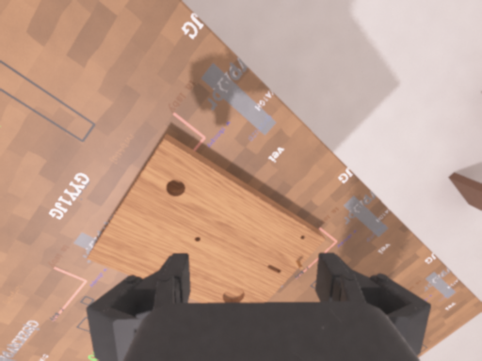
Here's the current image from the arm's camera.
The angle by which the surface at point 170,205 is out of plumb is 90 degrees.
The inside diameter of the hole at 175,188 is 0.017 m.
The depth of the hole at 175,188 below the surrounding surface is 0.015 m.
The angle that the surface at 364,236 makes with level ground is 0 degrees.
